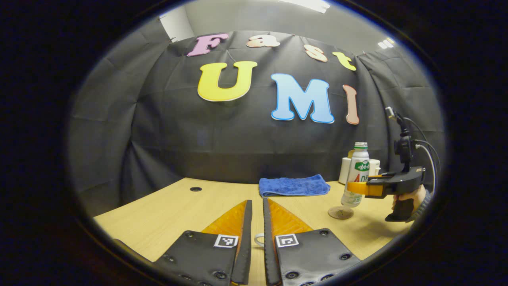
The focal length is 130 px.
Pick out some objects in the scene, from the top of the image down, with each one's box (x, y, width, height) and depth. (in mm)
1. yellow letter U: [197, 61, 60, 40], 624 mm
2. blue letter M: [271, 73, 63, 51], 648 mm
3. blue towel: [259, 174, 72, 23], 543 mm
4. round wooden coaster: [328, 206, 26, 14], 285 mm

